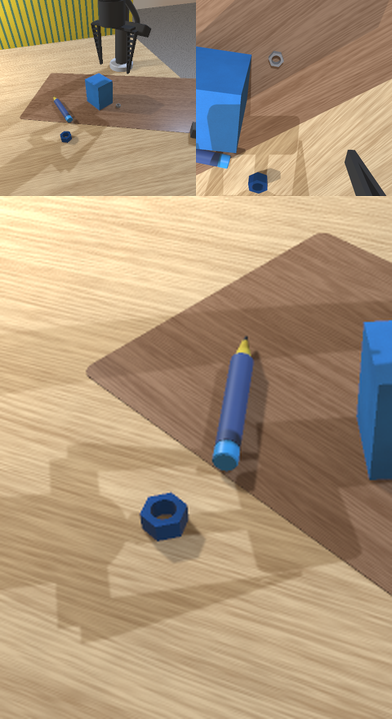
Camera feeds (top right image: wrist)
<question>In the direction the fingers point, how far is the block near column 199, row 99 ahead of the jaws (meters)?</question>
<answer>Close to 0.045 m.</answer>
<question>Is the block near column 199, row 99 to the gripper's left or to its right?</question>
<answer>For the block near column 199, row 99, it's left.</answer>
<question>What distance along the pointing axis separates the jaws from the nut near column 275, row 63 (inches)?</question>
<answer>About 4.8 in along the axis.</answer>
